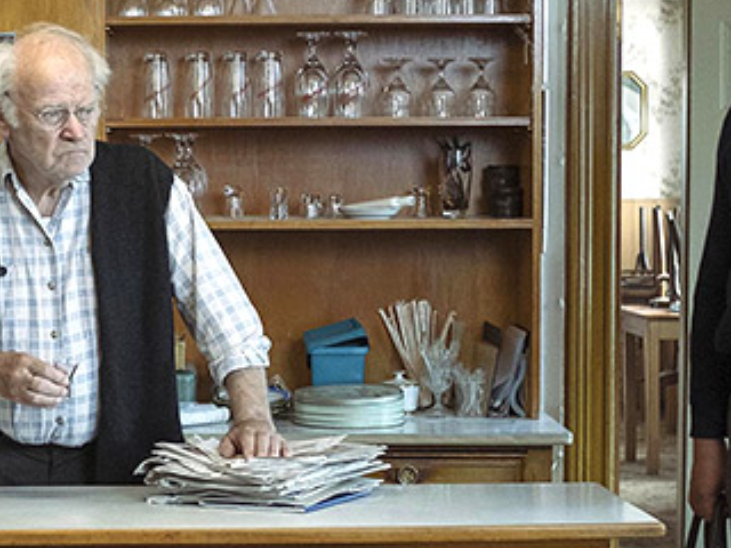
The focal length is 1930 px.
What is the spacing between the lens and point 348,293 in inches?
202

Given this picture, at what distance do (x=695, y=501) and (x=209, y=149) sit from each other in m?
1.92

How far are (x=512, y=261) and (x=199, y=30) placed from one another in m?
1.01

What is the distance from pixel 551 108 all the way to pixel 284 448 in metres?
2.09

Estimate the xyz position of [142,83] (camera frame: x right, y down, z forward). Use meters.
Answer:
(-0.57, -0.49, 4.92)

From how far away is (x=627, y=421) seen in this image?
901cm

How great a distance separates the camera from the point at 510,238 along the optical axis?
16.8 ft

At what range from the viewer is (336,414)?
15.1ft

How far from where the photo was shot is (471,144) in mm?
5115

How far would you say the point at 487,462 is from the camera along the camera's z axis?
4591 millimetres

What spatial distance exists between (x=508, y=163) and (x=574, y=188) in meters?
0.18

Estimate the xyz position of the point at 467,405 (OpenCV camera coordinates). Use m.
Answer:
(0.25, 0.33, 4.89)

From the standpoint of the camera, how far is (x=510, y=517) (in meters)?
2.98

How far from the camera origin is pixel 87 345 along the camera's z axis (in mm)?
3366

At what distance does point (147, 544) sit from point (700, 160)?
498 centimetres

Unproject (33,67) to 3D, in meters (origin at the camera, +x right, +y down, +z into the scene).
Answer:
(-0.55, -0.35, 3.19)

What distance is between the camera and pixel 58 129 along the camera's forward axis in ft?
10.6

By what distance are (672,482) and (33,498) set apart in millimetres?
5841
